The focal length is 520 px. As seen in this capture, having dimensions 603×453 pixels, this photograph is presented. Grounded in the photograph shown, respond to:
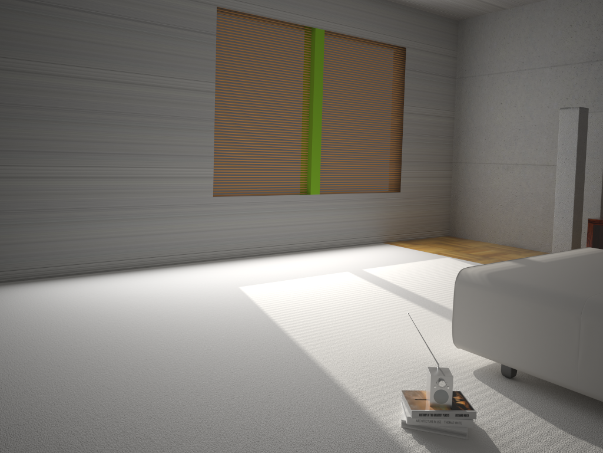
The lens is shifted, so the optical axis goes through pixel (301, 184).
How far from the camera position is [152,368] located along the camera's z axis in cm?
266

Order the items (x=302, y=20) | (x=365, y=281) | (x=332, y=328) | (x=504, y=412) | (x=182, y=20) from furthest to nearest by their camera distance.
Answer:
(x=302, y=20) > (x=182, y=20) > (x=365, y=281) > (x=332, y=328) > (x=504, y=412)

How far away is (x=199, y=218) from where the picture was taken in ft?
17.4

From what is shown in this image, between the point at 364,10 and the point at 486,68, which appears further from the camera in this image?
the point at 486,68

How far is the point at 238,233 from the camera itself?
5580 millimetres

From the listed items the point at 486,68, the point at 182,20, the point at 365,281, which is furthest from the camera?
the point at 486,68

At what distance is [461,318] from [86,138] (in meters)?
3.49

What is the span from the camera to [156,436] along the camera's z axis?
203cm

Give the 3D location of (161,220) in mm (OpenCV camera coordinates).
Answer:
(-1365, 345, 5058)

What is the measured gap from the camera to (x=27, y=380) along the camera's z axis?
2493 mm

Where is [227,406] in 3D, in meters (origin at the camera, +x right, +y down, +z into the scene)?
(-0.32, 0.97, 2.29)

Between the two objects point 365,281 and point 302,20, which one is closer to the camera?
point 365,281

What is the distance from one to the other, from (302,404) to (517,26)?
20.1 feet

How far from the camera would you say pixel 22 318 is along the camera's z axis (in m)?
3.39

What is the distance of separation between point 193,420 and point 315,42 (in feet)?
15.5

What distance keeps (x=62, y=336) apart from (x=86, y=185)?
1.84 m

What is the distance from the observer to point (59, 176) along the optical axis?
4.49 meters

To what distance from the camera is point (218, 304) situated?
3.84m

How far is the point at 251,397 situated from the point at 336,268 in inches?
115

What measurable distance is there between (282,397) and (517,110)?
18.5ft

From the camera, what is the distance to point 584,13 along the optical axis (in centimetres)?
613

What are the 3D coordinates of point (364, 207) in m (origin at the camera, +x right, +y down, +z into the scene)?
(0.81, 0.30, 6.66)
